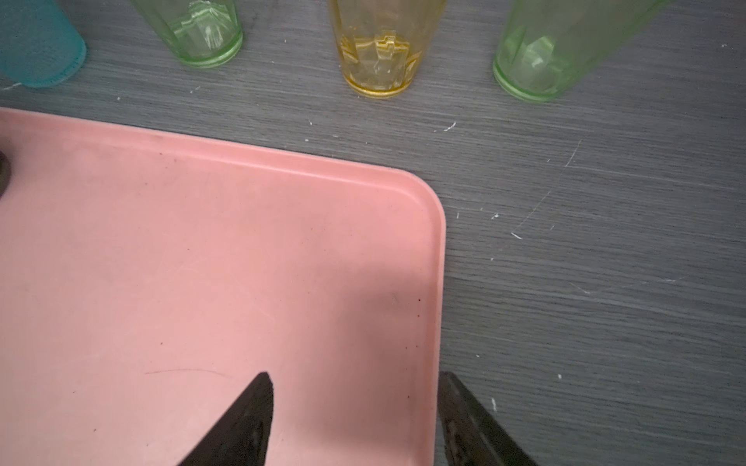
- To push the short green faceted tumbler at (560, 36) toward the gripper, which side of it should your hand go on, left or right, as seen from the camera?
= right
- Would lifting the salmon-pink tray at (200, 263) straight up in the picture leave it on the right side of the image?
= no
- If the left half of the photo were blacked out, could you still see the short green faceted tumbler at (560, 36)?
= yes
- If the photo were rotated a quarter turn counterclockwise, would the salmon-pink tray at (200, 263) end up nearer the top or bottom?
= bottom
